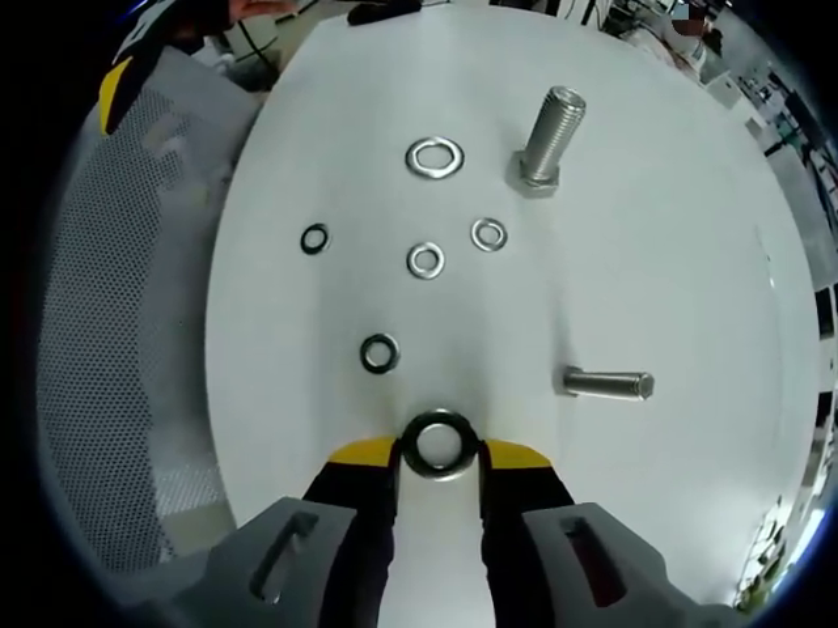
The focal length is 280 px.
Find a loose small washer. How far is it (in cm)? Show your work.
Position in the image: (426, 259)
Edges: (406, 261), (444, 261)
Span in pixels = 444 - 406 = 38 px
Actual span ≈ 1.9 cm
Depth = focal length · actual span / span in pixels = 280 · 1.9 / 38 = 14.0 cm
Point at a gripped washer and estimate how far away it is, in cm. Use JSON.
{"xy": [435, 421], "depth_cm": 12.4}
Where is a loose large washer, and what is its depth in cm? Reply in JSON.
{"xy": [432, 157], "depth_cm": 15.0}
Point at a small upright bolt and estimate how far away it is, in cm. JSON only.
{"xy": [609, 382], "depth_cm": 8.6}
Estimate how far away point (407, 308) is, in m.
0.135
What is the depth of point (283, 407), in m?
0.129
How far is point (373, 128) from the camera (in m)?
0.157
